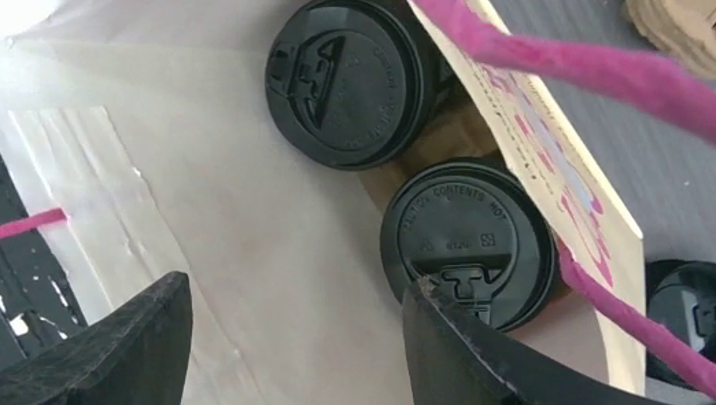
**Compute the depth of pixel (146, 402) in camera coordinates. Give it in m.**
0.103 m.

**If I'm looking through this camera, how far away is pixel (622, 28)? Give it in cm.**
47.6 cm.

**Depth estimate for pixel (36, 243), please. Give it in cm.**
40.2 cm.

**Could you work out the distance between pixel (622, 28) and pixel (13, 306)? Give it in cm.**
49.8 cm.

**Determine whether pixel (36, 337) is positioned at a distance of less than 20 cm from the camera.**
Nope.

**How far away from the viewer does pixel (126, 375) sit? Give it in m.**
0.092 m.

